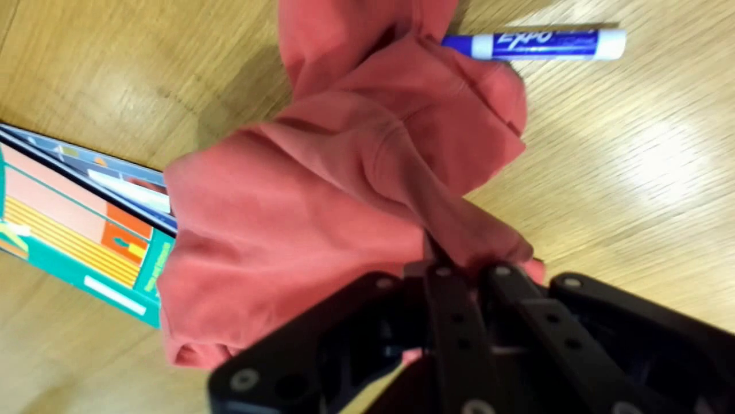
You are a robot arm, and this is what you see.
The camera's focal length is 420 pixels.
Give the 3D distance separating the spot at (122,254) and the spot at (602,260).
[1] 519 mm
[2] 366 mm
1
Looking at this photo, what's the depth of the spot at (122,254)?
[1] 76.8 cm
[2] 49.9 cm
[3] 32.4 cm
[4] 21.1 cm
2
